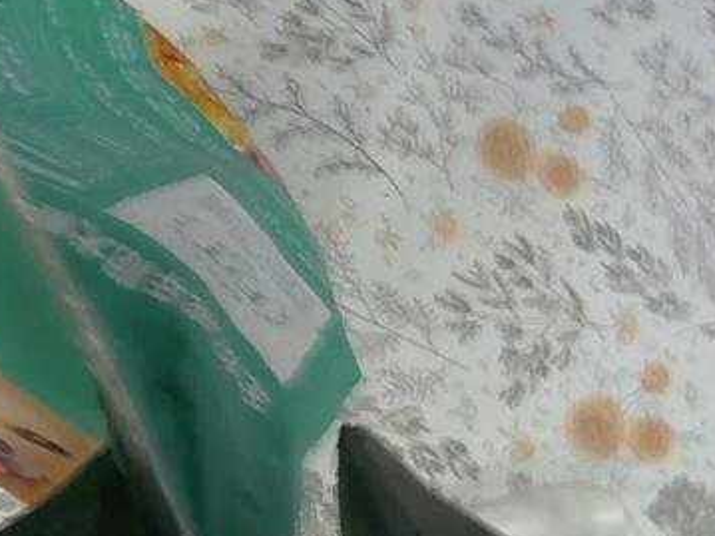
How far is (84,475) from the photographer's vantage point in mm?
110

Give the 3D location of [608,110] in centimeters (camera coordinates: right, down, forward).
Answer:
(16.0, -10.1, 59.5)

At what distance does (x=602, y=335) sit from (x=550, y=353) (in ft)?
0.129

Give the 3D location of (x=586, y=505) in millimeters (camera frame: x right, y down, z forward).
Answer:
(126, 133, 492)

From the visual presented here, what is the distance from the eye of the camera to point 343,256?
51.1 cm

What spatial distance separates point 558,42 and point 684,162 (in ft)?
0.384

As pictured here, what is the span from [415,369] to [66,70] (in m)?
0.316

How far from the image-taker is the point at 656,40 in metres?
0.618

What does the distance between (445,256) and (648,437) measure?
6.96 inches

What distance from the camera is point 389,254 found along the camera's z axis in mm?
521

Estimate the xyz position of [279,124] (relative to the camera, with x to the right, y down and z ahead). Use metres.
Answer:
(-0.047, -0.083, 0.510)

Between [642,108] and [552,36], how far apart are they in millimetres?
78

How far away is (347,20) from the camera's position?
1.763ft

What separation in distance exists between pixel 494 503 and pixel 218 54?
1.010ft

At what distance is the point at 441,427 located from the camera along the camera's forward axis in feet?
1.688

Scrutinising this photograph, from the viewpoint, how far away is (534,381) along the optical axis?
0.542 m

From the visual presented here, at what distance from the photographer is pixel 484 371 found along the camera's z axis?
531mm

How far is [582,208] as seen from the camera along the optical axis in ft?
1.886
